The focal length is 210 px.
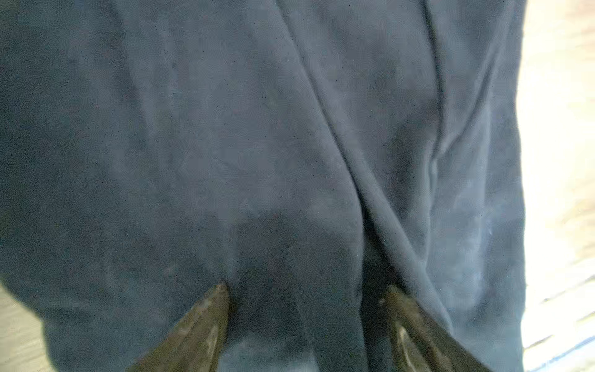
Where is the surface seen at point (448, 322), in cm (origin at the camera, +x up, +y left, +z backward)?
(-6.4, -7.1, -10.0)

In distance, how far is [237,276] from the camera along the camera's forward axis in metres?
0.094

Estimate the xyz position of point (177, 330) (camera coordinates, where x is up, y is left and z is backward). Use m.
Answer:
(-0.045, 0.039, -0.066)

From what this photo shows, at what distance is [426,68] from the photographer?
9.5 cm

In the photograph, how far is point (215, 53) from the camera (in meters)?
0.084

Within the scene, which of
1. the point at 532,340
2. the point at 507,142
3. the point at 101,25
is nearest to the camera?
the point at 101,25

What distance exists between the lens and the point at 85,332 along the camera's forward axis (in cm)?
8.5

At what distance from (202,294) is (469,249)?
5.40 inches

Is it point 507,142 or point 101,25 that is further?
point 507,142

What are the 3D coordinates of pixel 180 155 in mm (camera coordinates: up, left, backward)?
(10, 50, -86)

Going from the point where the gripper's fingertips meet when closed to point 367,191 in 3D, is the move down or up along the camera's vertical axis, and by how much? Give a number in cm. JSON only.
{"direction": "up", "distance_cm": 4.6}

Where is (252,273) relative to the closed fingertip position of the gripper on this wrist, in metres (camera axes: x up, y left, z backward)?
(0.011, 0.021, -0.001)

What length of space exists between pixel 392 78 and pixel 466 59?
0.119ft

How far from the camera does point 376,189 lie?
0.098 metres

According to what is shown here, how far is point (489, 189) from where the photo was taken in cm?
11.4

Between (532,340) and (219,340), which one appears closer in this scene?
(219,340)

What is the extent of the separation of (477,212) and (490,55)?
73 millimetres

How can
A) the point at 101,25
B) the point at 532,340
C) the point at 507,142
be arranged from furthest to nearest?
the point at 532,340, the point at 507,142, the point at 101,25

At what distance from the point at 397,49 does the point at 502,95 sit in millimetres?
64

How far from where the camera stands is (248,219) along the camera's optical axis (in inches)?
3.61

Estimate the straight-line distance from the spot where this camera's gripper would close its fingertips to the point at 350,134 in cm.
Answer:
7.4

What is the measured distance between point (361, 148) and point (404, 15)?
57mm

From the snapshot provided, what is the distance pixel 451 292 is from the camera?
4.51 inches

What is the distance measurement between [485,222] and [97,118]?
19.1 cm

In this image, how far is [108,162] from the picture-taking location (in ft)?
0.270

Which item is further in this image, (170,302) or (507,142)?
(507,142)

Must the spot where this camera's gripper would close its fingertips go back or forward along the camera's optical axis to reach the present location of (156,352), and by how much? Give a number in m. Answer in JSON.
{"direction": "back", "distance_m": 0.035}
